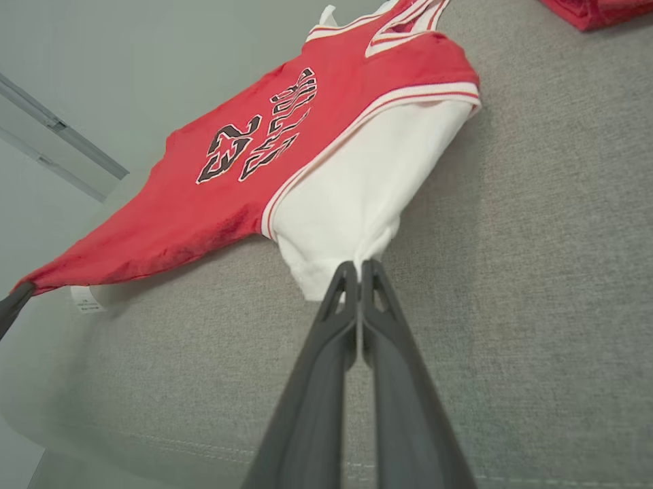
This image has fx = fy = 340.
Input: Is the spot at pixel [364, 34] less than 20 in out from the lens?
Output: Yep
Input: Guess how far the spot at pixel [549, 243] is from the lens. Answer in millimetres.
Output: ~131 mm
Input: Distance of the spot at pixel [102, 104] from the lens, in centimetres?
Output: ~91.7 cm
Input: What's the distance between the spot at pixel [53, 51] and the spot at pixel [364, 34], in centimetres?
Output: ~89.0 cm
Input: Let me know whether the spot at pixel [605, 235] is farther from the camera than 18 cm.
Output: Nope
